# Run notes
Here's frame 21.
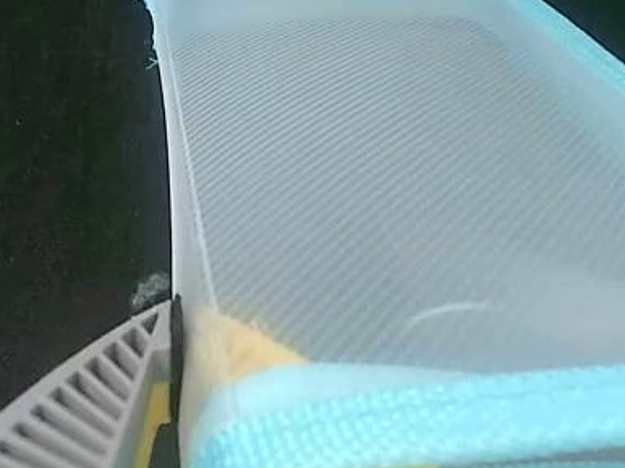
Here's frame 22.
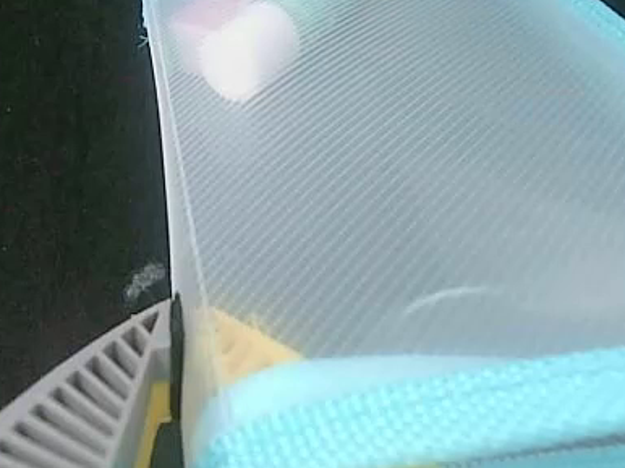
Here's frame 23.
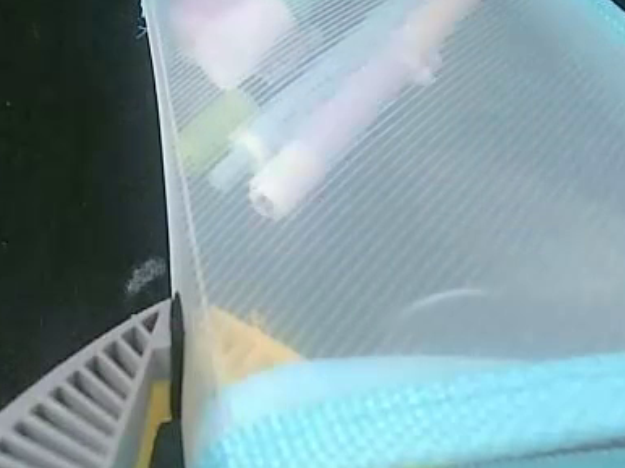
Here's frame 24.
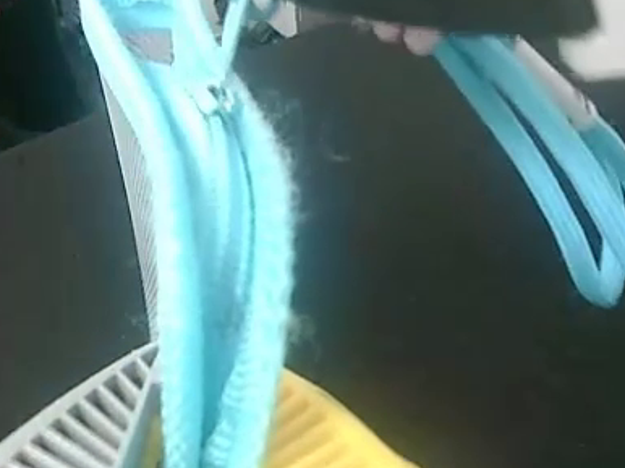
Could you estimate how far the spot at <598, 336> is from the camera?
36 centimeters.
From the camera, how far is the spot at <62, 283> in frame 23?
About 28 centimeters.
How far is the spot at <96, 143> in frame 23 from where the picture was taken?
It's about 29 centimeters away.
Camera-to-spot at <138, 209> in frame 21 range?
The depth is 29 centimeters.
